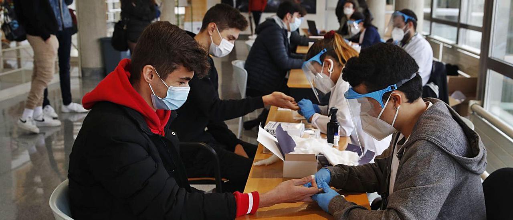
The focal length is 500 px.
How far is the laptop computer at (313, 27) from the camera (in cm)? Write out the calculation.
Endpoints: (310, 20), (314, 35)
Real size ≈ 27.3 cm
Size in pixels = sqrt((314 - 310)^2 + (35 - 20)^2) = 16 px
Distance = focal length * real size / size in pixels = 500 * 27.3 / 16 = 853.1 cm
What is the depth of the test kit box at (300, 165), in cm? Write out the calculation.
Endpoints: (283, 165), (318, 165)
Real size ≈ 13.8 cm
Size in pixels = 318 - 283 = 35 px
Distance = focal length * real size / size in pixels = 500 * 13.8 / 35 = 197.1 cm
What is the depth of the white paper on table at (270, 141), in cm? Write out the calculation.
Endpoints: (259, 126), (283, 161)
Real size ≈ 17.6 cm
Size in pixels = sqrt((283 - 259)^2 + (161 - 126)^2) = 42 px
Distance = focal length * real size / size in pixels = 500 * 17.6 / 42 = 209.5 cm
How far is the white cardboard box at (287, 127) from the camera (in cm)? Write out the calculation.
Endpoints: (263, 128), (304, 130)
Real size ≈ 20.7 cm
Size in pixels = sqrt((304 - 263)^2 + (130 - 128)^2) = 41 px
Distance = focal length * real size / size in pixels = 500 * 20.7 / 41 = 252.4 cm
